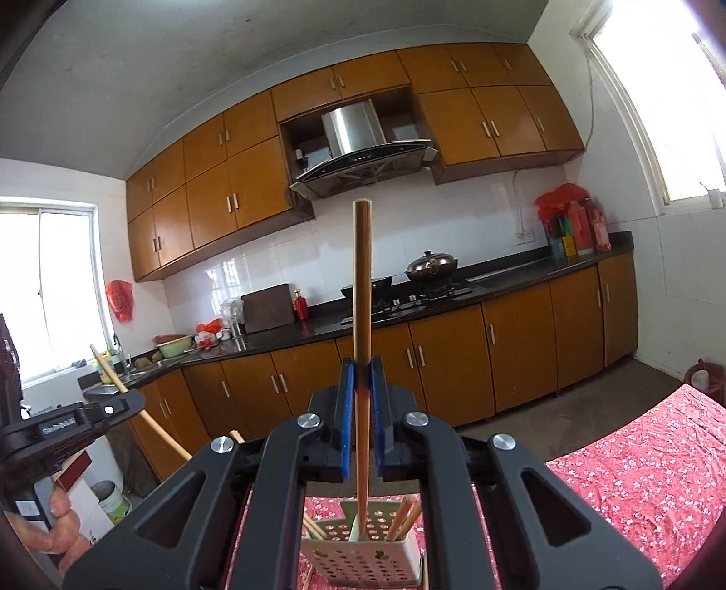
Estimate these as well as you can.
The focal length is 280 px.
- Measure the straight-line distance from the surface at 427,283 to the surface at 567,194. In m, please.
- 1.25 m
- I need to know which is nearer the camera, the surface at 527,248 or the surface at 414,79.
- the surface at 414,79
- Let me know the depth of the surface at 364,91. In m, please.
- 1.45 m
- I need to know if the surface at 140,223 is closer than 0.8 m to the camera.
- no
